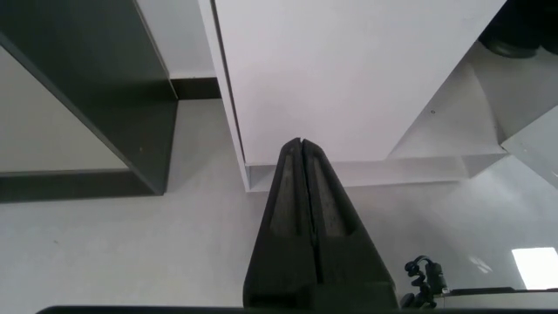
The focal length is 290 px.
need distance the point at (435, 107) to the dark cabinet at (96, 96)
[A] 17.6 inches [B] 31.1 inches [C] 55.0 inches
[A]
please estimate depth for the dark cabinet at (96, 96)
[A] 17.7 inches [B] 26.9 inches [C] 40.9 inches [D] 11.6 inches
[D]
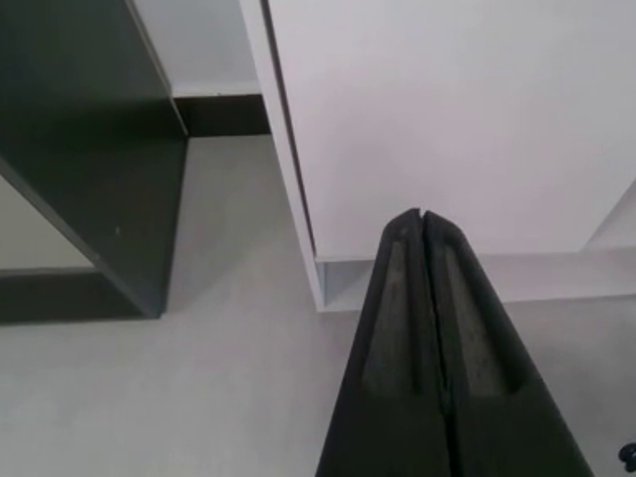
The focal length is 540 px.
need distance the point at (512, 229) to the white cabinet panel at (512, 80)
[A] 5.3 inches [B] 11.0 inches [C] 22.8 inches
[A]
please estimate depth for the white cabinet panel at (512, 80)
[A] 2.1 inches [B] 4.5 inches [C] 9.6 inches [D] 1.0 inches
[C]
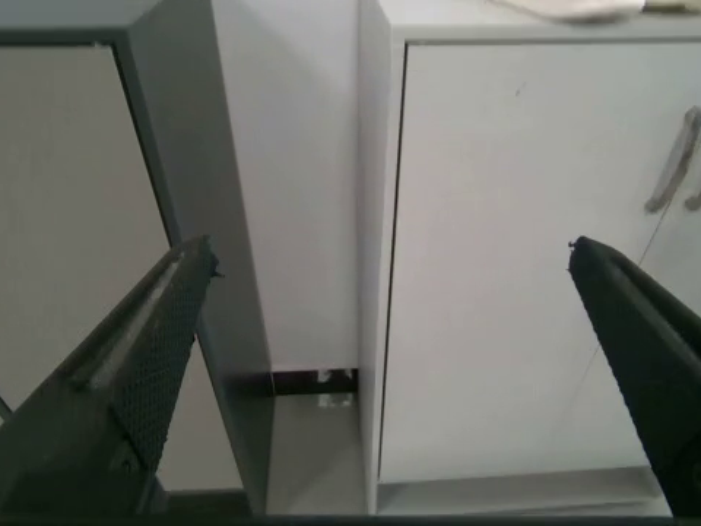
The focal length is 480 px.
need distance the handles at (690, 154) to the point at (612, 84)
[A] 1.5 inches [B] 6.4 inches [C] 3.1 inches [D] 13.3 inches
[C]
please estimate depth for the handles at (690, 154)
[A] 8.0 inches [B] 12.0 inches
[B]
